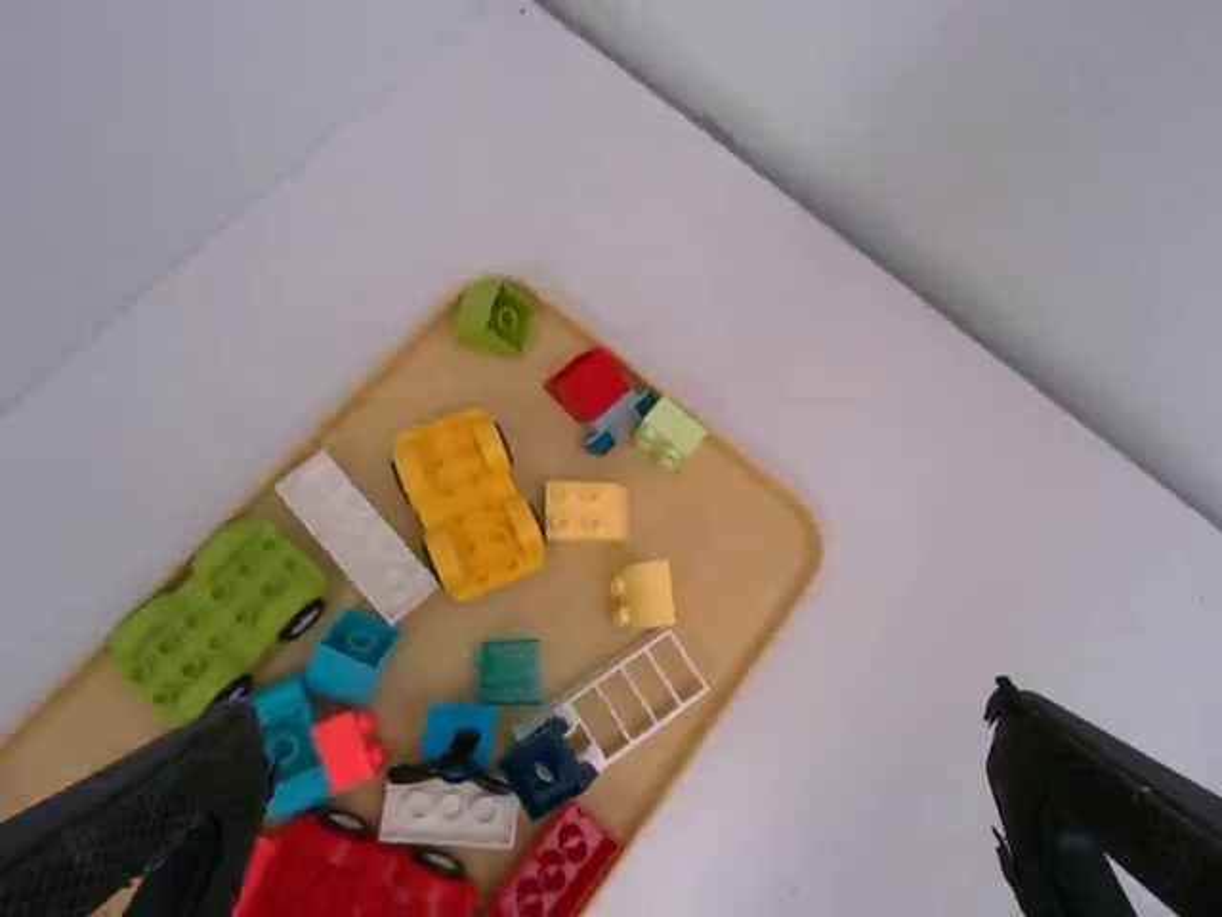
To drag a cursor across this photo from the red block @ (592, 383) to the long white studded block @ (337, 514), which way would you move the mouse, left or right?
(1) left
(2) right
1
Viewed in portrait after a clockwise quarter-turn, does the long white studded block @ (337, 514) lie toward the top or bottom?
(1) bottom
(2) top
2
